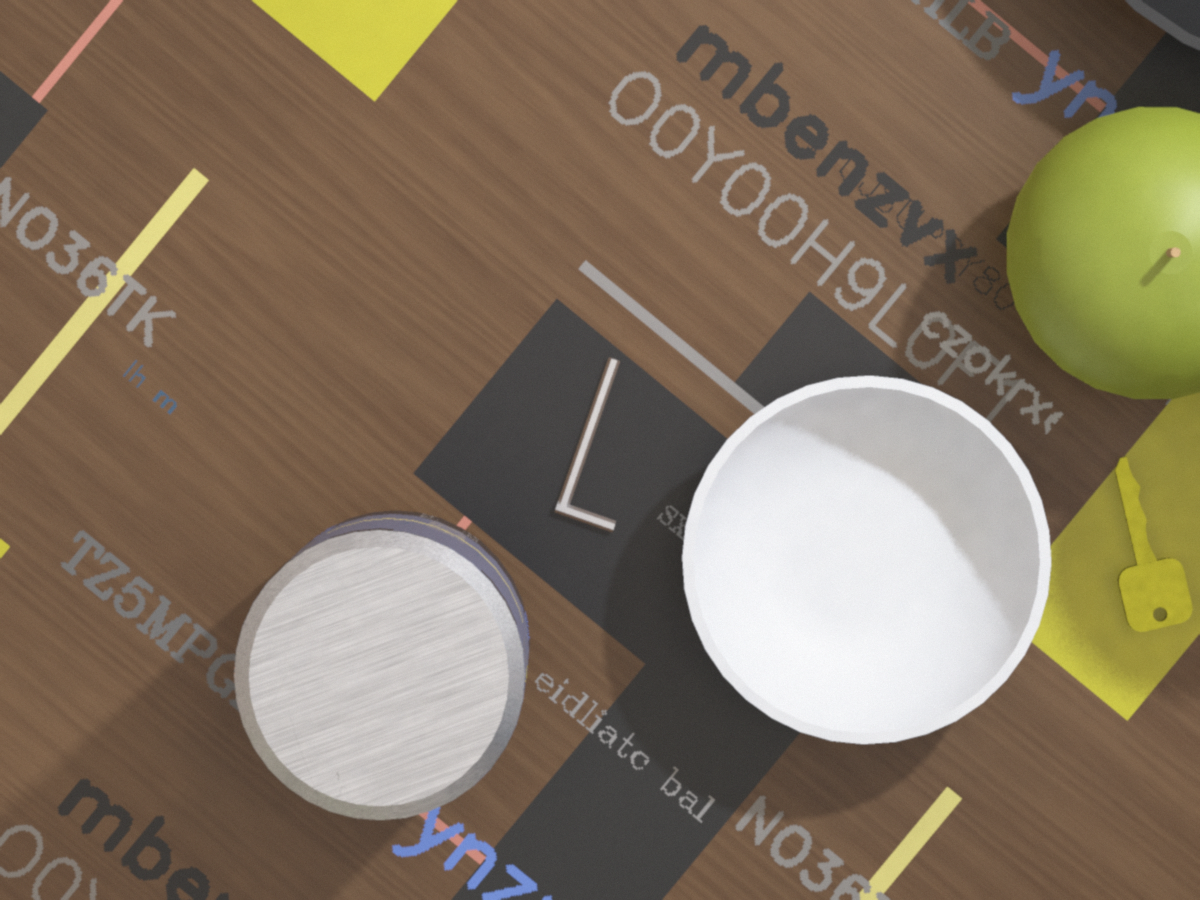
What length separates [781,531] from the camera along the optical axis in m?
1.27

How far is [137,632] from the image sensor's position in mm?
1274

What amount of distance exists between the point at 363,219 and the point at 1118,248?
0.21m

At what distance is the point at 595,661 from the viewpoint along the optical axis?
127.5 centimetres

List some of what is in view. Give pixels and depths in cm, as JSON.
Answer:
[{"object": "hex key", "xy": [583, 452], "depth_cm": 127.0}, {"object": "can", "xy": [384, 666], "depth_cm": 116.5}]

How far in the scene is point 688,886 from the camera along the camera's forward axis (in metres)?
1.28

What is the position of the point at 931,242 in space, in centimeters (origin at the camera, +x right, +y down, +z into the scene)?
(9.2, -5.7, 127.1)

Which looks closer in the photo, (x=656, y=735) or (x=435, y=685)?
(x=435, y=685)

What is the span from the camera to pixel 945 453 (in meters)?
1.26

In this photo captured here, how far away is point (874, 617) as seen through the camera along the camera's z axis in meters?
1.27

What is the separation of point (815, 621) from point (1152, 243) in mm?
150

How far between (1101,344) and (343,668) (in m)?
0.22

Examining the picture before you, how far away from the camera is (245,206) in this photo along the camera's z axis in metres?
1.27

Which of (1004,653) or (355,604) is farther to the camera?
(1004,653)

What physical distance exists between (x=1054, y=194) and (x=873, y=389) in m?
0.08

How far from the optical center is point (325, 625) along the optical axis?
1164 mm

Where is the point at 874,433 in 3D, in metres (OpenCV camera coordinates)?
(0.076, -0.005, 1.265)

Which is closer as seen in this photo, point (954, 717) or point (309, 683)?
point (309, 683)
